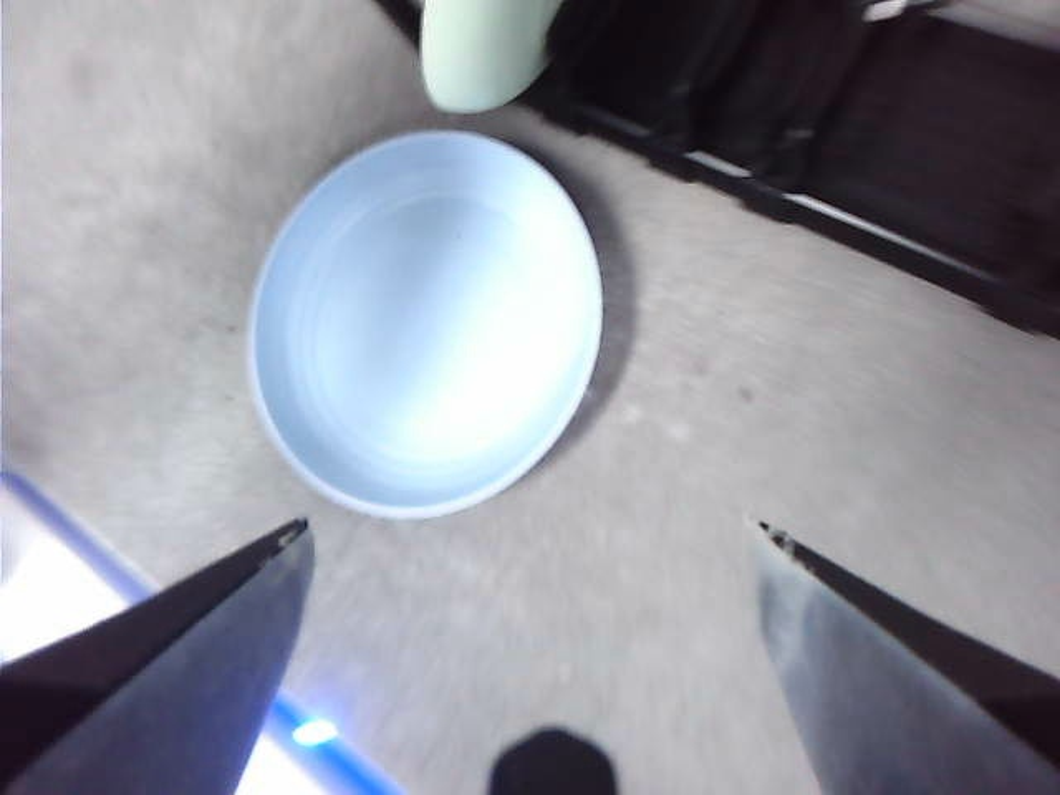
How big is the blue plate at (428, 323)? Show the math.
Physical span ≈ 20.3 cm
Edges: (426, 131), (426, 517)
Span in the image = 517 − 131 = 386 px
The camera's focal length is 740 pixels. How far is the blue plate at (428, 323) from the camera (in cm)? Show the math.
Distance from the camera = focal length × physical span / span in the image = 740 × 20.3 / 386 = 38.9 cm
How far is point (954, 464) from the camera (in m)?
0.318
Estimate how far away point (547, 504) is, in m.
0.373
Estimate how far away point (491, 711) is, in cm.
36.7
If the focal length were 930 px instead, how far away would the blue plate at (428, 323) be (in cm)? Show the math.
Distance from the camera = focal length × physical span / span in the image = 930 × 20.3 / 386 = 48.9 cm
